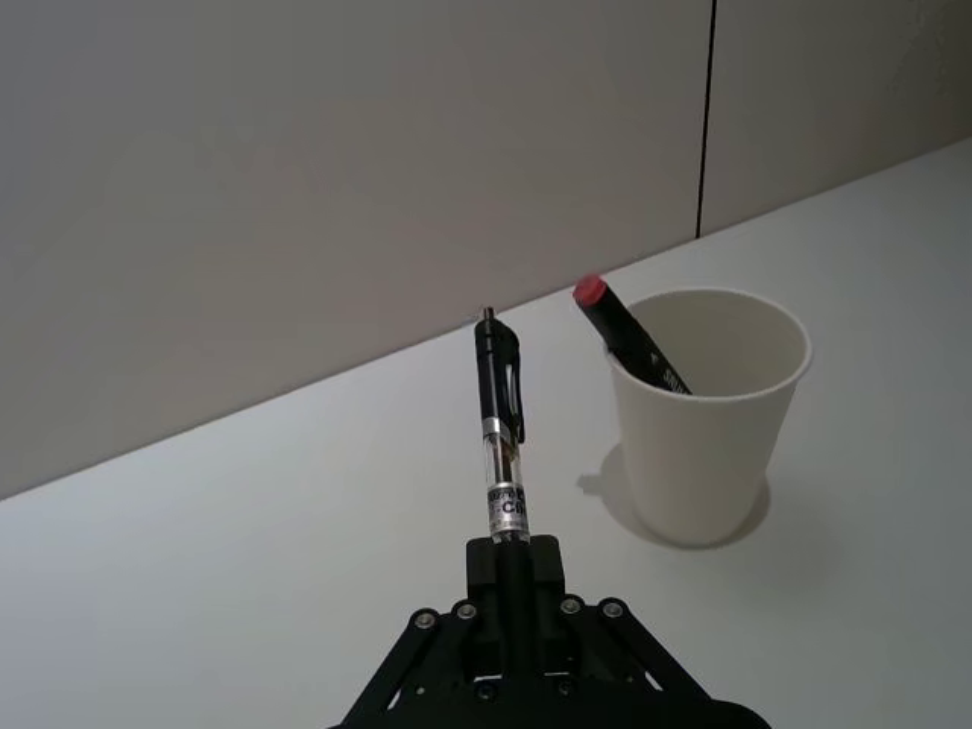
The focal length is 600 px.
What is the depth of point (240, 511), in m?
0.360
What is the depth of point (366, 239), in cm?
43.7
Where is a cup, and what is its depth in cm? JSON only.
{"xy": [696, 448], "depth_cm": 25.5}
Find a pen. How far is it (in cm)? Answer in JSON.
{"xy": [629, 342], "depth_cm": 26.0}
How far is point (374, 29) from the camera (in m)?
0.371
